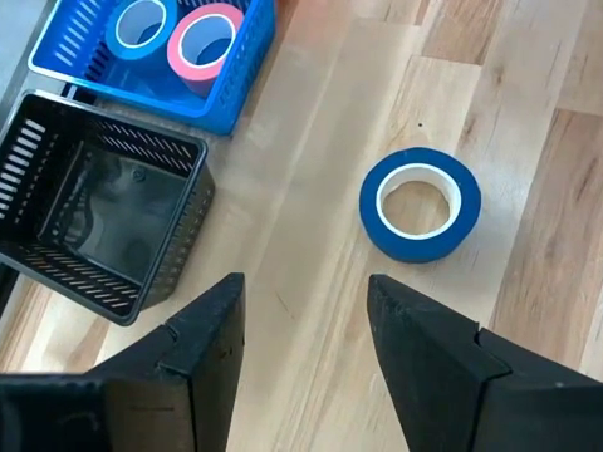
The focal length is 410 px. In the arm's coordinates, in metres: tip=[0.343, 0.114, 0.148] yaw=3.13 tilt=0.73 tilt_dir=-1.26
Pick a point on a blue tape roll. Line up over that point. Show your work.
Blue tape roll: pixel (420, 163)
Going straight down, the gripper lands at: (354, 340)
Gap right in the picture ≈ 0.045 m
Gap up in the picture ≈ 0.090 m
Picture right, in the arm's axes = (cos(yaw), sin(yaw)) = (cos(3.13), sin(3.13)) = (-1.000, 0.012)
Picture up, in the arm's axes = (-sin(yaw), cos(yaw)) = (-0.012, -1.000)
Move = gap right * picture right + gap up * picture up = 0.045 * (-1.000, 0.012) + 0.090 * (-0.012, -1.000) = (-0.046, -0.089) m
New position = tip + move = (0.343, 0.114) + (-0.046, -0.089) = (0.297, 0.025) m
Length of the move = sqrt((-0.046)^2 + (-0.089)^2) = 0.100 m
Lined up before the move (within 0.02 m)? 0.100 >= 0.02, so no
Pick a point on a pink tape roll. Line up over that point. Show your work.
Pink tape roll: pixel (210, 24)
Going straight down, the gripper lands at: (354, 340)
Gap right in the picture ≈ -0.081 m
Gap up in the picture ≈ 0.214 m
Picture right, in the arm's axes = (cos(yaw), sin(yaw)) = (cos(3.13), sin(3.13)) = (-1.000, 0.012)
Picture up, in the arm's axes = (-sin(yaw), cos(yaw)) = (-0.012, -1.000)
Move = gap right * picture right + gap up * picture up = -0.081 * (-1.000, 0.012) + 0.214 * (-0.012, -1.000) = (0.078, -0.215) m
New position = tip + move = (0.343, 0.114) + (0.078, -0.215) = (0.421, -0.101) m
Length of the move = sqrt(0.078^2 + (-0.215)^2) = 0.229 m
Lined up before the move (within 0.02 m)? 0.229 >= 0.02, so no
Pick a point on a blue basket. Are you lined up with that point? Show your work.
Blue basket: pixel (73, 58)
Going straight down, the gripper lands at: (354, 340)
Gap right in the picture ≈ -0.187 m
Gap up in the picture ≈ 0.202 m
Picture right, in the arm's axes = (cos(yaw), sin(yaw)) = (cos(3.13), sin(3.13)) = (-1.000, 0.012)
Picture up, in the arm's axes = (-sin(yaw), cos(yaw)) = (-0.012, -1.000)
Move = gap right * picture right + gap up * picture up = -0.187 * (-1.000, 0.012) + 0.202 * (-0.012, -1.000) = (0.185, -0.204) m
New position = tip + move = (0.343, 0.114) + (0.185, -0.204) = (0.528, -0.090) m
Length of the move = sqrt(0.185^2 + (-0.204)^2) = 0.275 m
Lined up (within 0.02 m)? 0.275 >= 0.02, so no
